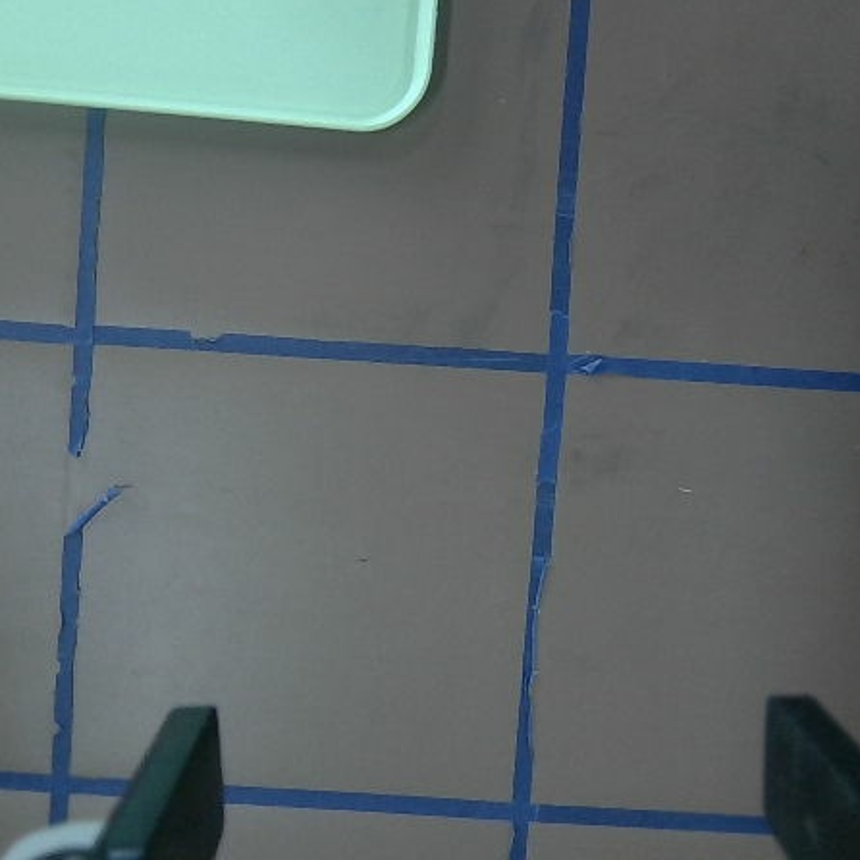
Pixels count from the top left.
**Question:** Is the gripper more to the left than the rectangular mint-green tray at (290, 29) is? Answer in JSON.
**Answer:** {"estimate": false}

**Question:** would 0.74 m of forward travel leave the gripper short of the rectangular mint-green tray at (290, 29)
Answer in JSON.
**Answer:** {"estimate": false}

